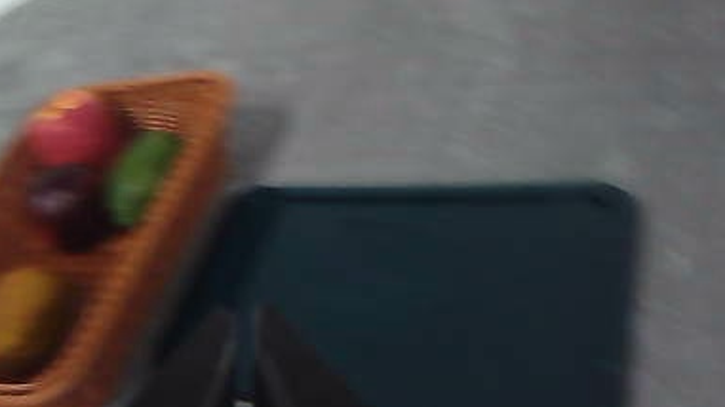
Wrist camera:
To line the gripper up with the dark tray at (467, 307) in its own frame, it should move 4.9 in to the right and 7.4 in down.
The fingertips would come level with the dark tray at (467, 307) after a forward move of 11.7 in.
